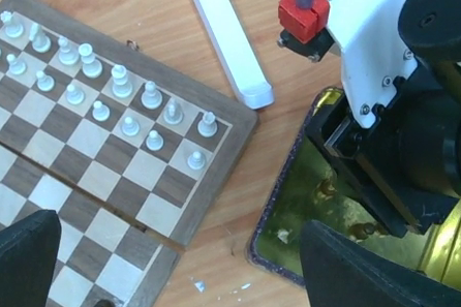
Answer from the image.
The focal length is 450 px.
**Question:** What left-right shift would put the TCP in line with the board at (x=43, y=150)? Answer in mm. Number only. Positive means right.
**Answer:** -128

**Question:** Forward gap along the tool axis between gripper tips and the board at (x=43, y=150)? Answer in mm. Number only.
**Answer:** 194

